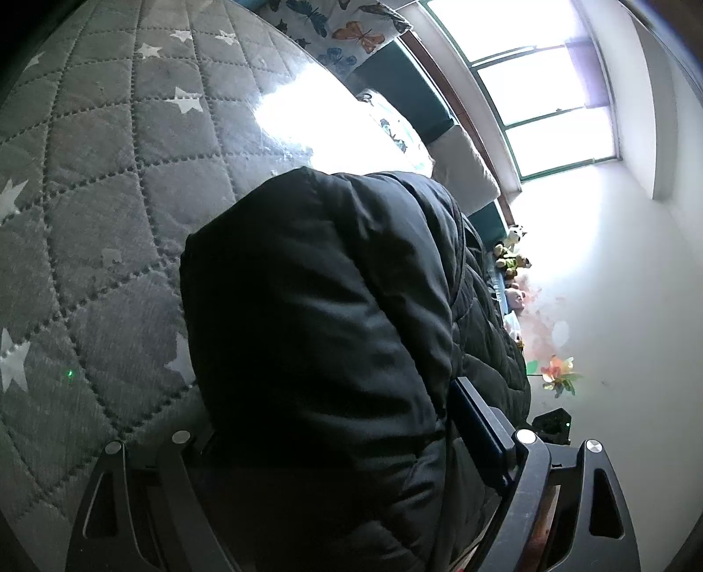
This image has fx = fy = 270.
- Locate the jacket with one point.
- <325, 334>
